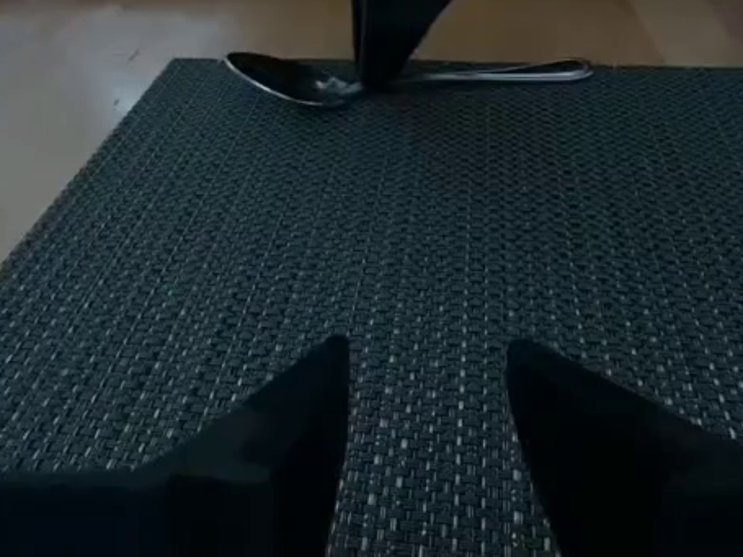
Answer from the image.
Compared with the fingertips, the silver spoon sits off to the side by 53 mm left.
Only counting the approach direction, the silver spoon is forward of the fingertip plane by 190 mm.
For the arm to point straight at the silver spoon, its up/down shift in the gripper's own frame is 53 mm up.
